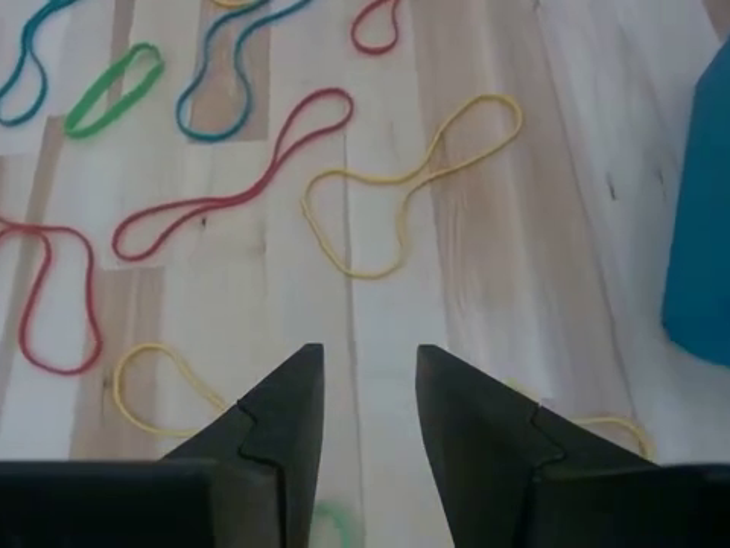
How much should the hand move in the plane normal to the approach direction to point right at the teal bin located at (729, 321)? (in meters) Right 0.144 m and down 0.026 m.
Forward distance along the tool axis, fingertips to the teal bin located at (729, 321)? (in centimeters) 7.4 cm.
